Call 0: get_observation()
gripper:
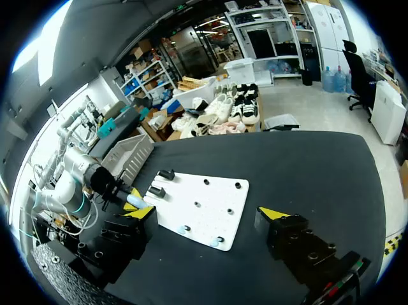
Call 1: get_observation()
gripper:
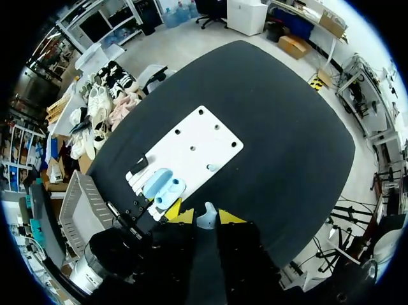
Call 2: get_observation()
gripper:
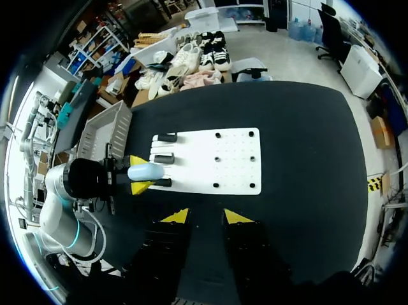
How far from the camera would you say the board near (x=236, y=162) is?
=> 300 millimeters
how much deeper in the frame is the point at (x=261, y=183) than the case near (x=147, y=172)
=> 111 millimeters
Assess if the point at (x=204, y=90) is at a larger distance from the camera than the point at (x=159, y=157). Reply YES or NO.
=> YES
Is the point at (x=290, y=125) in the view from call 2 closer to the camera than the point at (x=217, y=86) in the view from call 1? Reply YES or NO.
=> YES
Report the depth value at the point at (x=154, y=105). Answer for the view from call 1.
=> 370 millimeters
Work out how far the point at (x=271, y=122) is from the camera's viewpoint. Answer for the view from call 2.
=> 307 millimeters
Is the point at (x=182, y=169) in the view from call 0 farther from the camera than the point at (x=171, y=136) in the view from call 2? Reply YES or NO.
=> YES
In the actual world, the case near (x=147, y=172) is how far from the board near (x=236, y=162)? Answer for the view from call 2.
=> 197 millimeters
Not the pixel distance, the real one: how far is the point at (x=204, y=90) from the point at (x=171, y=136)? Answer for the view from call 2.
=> 189 millimeters
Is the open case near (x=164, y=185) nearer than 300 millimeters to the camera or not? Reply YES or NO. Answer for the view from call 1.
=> YES
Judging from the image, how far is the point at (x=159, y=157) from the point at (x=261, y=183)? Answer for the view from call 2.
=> 256 millimeters
